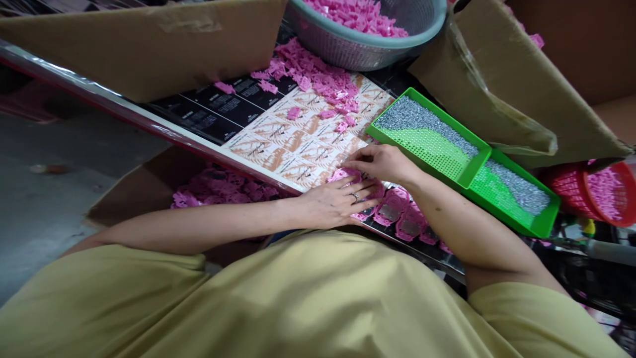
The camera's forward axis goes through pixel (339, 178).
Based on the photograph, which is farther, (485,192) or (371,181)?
(485,192)

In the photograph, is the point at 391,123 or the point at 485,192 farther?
the point at 485,192

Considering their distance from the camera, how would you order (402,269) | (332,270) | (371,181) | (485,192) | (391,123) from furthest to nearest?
(485,192), (391,123), (371,181), (402,269), (332,270)

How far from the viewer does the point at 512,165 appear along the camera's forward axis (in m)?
0.359

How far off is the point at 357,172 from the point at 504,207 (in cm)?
37.1

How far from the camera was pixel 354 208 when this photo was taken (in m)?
0.241

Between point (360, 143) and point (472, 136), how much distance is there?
245 millimetres

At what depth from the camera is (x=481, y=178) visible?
35.6 centimetres

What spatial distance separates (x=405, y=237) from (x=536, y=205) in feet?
1.221

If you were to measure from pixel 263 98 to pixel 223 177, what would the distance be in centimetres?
48.3

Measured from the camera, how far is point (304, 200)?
0.709ft

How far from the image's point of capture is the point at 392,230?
285 millimetres

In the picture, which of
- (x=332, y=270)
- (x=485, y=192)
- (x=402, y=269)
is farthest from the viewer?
(x=485, y=192)

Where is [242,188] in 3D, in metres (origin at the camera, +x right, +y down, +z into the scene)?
(-0.375, 0.053, 0.611)

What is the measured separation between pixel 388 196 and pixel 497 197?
0.279m

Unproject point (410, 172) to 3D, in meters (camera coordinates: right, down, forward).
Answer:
(0.094, -0.009, 0.208)

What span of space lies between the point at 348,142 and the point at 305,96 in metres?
0.131

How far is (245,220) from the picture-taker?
0.619 ft

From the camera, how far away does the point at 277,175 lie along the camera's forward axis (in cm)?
25.0

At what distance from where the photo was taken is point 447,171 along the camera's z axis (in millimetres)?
328

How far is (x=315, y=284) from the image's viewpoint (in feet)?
0.510

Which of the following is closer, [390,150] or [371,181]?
[390,150]

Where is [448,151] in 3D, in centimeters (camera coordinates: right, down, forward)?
(23.3, -7.5, 33.7)
